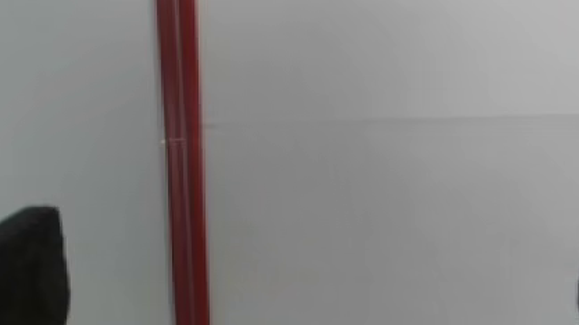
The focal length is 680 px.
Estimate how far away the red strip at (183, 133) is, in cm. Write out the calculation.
Physical size ≈ 1.1 cm
Edge pixels: (164, 135), (201, 133)
Apparent size = √((201 − 164)² + (135 − 133)²) = 37 px
Depth = focal length × physical size / apparent size = 680 × 1.1 / 37 = 20.2 cm
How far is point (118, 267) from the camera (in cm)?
22.0
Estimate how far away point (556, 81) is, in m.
0.206
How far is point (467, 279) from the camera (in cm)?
22.3
